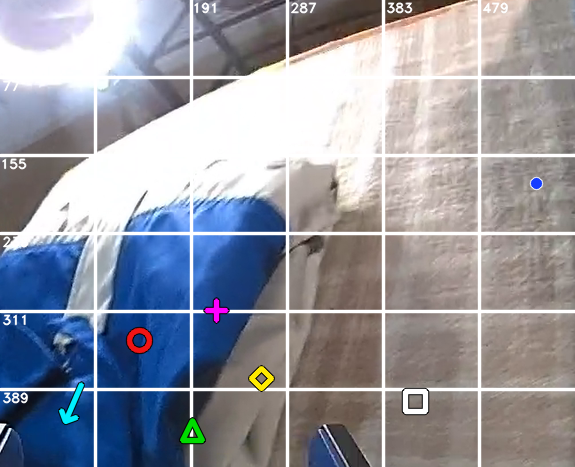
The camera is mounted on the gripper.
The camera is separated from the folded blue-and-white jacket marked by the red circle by 0.31 meters.
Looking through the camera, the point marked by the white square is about 0.26 meters away.
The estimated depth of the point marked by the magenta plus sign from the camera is 0.29 meters.
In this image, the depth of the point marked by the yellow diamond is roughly 0.29 meters.
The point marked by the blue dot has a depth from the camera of 0.31 meters.
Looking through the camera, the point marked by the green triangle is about 0.28 meters away.
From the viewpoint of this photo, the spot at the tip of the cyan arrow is 0.30 meters away.
